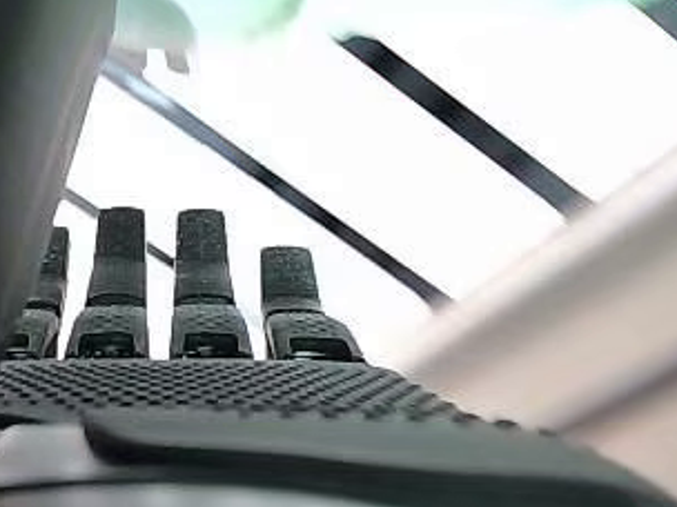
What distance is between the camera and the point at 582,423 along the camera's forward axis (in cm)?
29.5

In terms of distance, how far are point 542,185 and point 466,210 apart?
0.031 m

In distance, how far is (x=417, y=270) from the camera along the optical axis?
35.0cm

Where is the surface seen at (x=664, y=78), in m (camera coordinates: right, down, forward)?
(0.119, -0.068, 0.292)

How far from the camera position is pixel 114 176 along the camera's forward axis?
305 millimetres

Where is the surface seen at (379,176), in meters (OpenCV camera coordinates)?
(0.018, -0.034, 0.314)

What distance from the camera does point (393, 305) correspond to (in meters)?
0.360

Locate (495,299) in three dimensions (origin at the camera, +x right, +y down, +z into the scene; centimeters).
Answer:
(6.8, 1.9, 34.5)

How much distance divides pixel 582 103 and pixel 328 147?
0.315 ft

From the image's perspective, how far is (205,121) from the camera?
0.946 feet

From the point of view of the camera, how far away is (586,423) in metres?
0.293

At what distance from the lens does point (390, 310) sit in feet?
1.181

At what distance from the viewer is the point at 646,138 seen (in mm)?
313

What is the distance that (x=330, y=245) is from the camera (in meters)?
0.340
